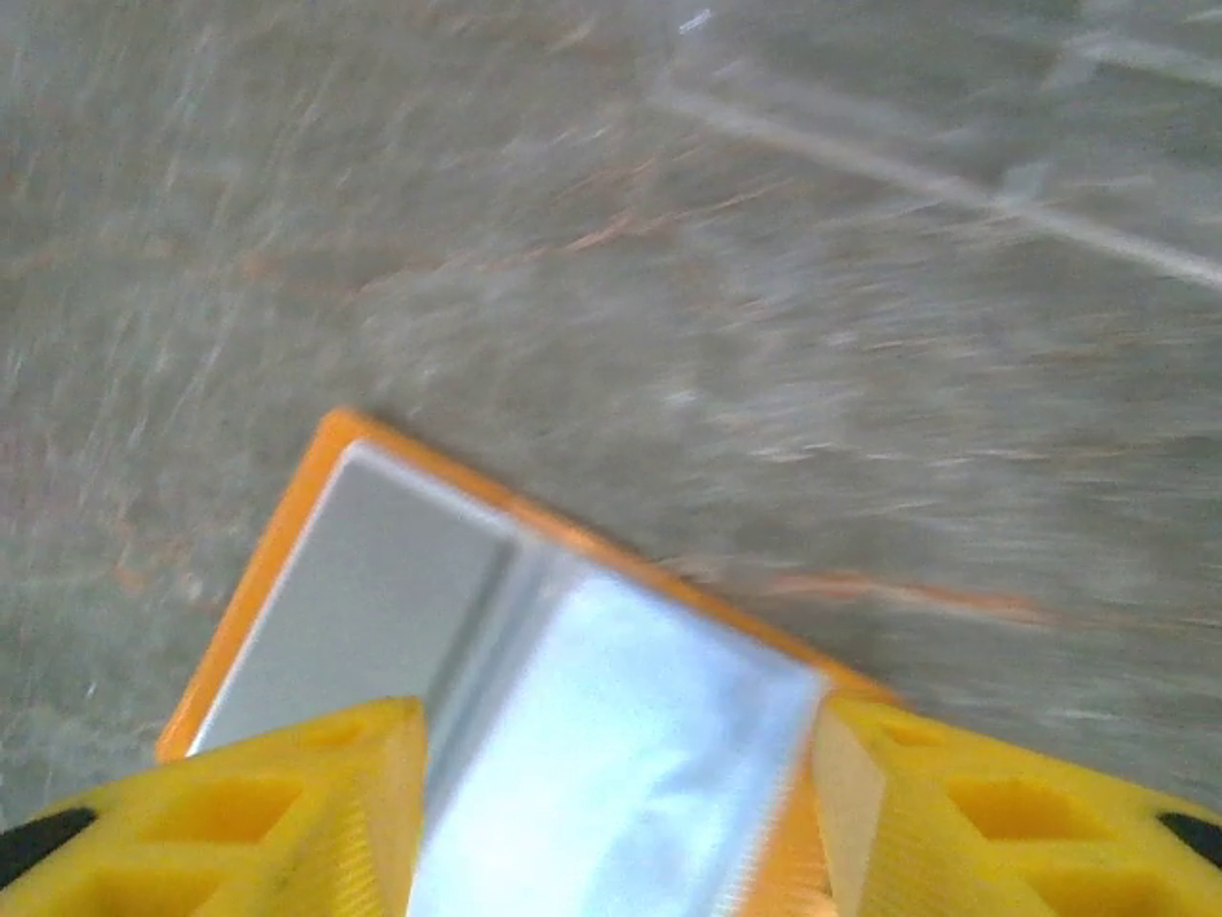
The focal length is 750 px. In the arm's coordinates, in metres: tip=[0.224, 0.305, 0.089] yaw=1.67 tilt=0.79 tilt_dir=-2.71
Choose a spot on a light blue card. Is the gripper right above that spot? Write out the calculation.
Light blue card: pixel (629, 765)
Spot straight below the gripper: (723, 709)
Error right in the image: about -0.021 m
Error up in the image: about -0.012 m
Image right, in the arm's axes = (cos(yaw), sin(yaw)) = (cos(1.67), sin(1.67)) = (-0.099, 0.995)
Image up, in the arm's axes = (-sin(yaw), cos(yaw)) = (-0.995, -0.099)
Move = error right * image right + error up * image up = -0.021 * (-0.099, 0.995) + (-0.012) * (-0.995, -0.099) = (0.014, -0.020) m
Target = tip + move = (0.224, 0.305) + (0.014, -0.020) = (0.238, 0.285) m
Length of the move = sqrt(0.014^2 + (-0.020)^2) = 0.024 m
Lined up (within 0.02 m)? 0.024 >= 0.02, so no
